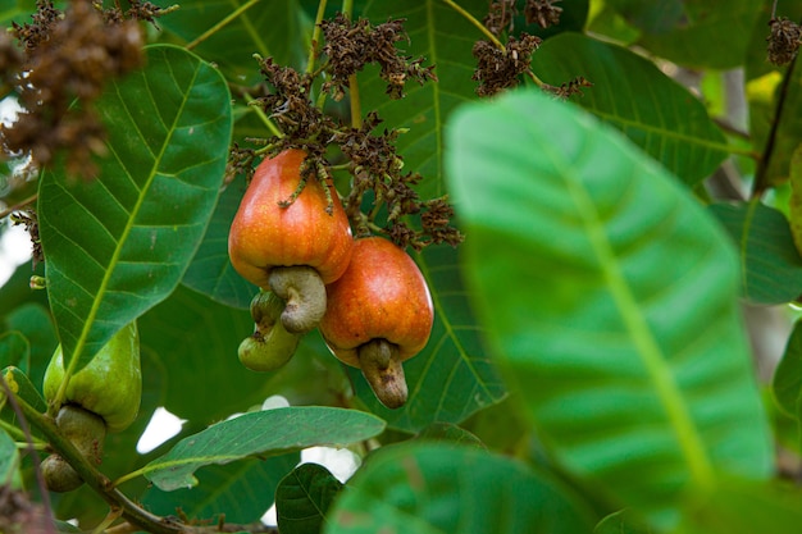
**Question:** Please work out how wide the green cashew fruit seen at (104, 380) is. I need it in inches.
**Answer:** 2.0

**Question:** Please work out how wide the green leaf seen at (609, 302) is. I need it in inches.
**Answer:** 3.3

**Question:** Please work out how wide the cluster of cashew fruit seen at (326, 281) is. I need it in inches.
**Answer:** 3.6

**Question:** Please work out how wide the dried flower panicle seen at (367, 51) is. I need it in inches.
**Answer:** 2.3

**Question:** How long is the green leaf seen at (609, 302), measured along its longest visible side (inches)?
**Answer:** 5.9

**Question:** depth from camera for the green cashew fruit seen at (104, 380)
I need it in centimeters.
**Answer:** 77.9

